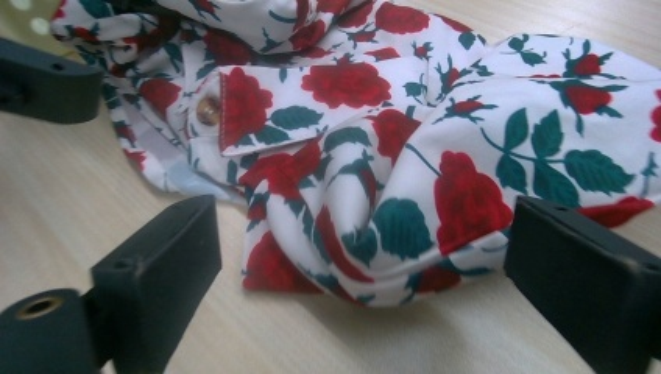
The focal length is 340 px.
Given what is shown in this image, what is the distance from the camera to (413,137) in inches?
4.39

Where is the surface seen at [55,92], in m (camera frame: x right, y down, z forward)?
(-0.083, -0.029, 0.102)

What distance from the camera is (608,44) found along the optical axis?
21.6cm

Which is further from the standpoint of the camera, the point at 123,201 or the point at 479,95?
the point at 123,201

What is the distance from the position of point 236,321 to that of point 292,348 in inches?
0.93

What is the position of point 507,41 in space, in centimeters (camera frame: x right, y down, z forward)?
(9.2, -7.5, 17.4)

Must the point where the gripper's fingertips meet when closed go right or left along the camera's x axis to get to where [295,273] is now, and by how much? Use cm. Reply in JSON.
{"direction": "left", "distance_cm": 2.2}

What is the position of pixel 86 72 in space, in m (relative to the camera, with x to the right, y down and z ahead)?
(-0.075, -0.035, 0.104)

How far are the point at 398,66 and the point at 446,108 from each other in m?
0.055

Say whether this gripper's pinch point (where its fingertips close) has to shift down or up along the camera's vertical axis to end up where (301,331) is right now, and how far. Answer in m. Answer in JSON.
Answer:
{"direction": "down", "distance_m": 0.047}

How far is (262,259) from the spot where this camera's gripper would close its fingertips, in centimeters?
4.3

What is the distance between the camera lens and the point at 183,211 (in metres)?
0.080

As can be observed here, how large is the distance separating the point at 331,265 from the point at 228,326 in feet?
0.177

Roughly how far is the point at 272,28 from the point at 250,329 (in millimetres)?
139

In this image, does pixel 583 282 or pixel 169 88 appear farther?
pixel 169 88

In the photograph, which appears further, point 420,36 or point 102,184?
point 420,36

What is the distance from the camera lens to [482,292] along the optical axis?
13.1 centimetres

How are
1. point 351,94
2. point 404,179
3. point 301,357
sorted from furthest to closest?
point 351,94 → point 301,357 → point 404,179

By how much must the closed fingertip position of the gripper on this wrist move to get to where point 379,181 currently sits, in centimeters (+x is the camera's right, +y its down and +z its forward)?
(0.7, -0.8, -0.2)

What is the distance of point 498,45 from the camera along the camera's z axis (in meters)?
0.174

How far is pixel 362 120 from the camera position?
4.96 inches

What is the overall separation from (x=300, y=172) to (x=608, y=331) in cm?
9.6

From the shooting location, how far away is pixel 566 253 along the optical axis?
6.8cm

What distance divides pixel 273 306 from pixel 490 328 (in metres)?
0.081

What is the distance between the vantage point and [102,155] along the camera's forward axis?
6.90 inches

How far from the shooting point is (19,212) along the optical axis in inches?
6.18

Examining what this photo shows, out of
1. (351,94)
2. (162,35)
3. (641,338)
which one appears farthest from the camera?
(162,35)
